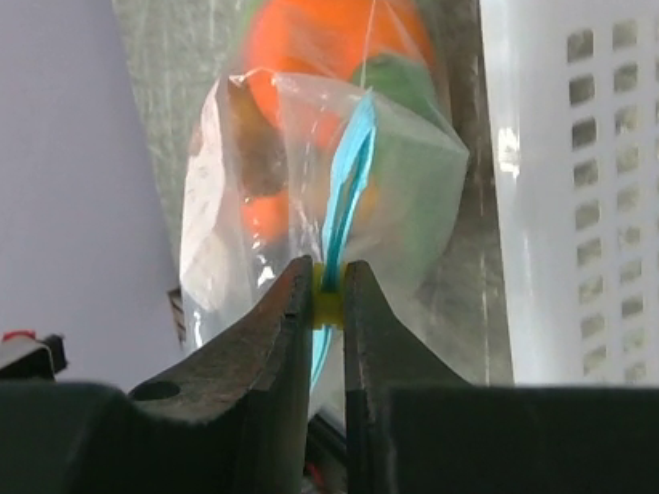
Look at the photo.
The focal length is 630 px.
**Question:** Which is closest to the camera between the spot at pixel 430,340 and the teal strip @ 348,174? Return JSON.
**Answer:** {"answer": "teal strip @ 348,174"}

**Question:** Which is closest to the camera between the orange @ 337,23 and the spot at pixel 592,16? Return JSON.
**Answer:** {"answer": "spot at pixel 592,16"}

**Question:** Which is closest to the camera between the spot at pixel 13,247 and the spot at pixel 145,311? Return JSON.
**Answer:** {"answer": "spot at pixel 13,247"}

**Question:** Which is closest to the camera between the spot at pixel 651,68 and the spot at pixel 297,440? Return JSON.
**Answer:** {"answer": "spot at pixel 297,440"}

